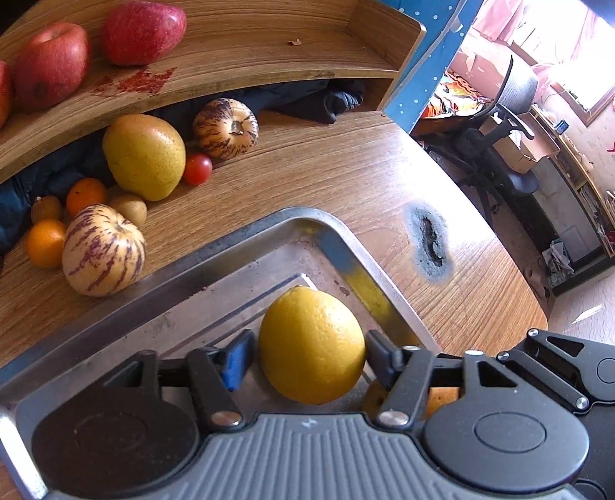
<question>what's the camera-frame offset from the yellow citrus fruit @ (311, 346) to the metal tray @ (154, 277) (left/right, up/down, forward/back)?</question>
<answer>Left 9.3 cm, then up 2.7 cm, then forward 3.3 cm.</answer>
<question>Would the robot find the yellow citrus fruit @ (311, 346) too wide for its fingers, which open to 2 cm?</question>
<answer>Yes.</answer>
